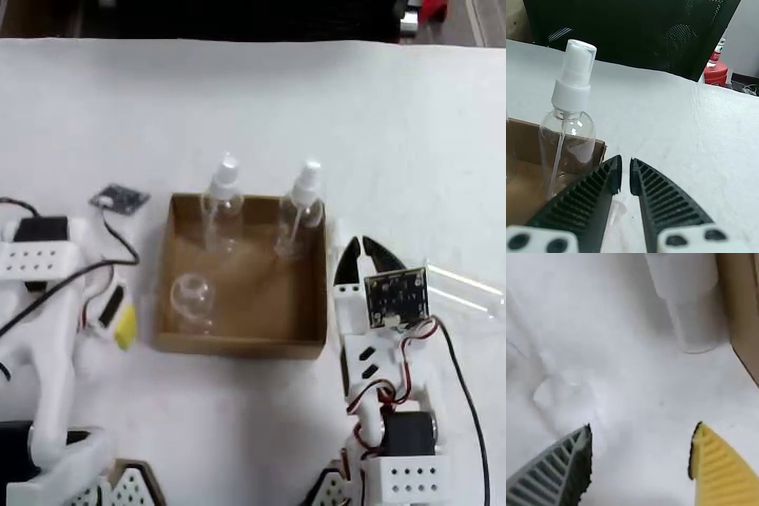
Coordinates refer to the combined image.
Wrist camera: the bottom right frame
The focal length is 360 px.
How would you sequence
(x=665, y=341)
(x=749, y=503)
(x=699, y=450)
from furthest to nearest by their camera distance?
(x=665, y=341) → (x=699, y=450) → (x=749, y=503)

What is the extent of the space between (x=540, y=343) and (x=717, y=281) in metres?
0.075

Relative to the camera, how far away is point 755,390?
0.560 ft

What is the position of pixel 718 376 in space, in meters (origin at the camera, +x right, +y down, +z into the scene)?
(0.039, -0.001, 0.166)

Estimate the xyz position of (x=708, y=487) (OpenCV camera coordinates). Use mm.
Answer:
(21, 30, 101)

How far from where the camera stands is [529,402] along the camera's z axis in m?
0.165

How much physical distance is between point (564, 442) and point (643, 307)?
0.064 metres

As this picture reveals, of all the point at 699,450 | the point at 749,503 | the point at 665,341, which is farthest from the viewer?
the point at 665,341

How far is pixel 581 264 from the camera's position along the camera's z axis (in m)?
0.139

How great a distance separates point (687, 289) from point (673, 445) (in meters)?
0.083

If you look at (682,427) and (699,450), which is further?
(682,427)

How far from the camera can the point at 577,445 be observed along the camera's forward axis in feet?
0.387

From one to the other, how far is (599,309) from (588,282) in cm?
1.2

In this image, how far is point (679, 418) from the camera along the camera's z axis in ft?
0.574

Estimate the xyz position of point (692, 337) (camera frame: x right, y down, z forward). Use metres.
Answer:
(0.024, -0.017, 0.147)

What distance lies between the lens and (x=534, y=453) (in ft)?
0.585

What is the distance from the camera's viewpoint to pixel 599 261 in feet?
0.457

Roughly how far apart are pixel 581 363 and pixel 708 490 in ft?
0.263

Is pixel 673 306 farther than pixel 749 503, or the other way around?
pixel 673 306

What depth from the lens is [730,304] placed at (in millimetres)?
132

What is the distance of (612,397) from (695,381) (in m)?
0.039

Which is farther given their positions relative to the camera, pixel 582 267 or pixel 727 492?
pixel 582 267

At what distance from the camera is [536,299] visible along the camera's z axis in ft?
0.471
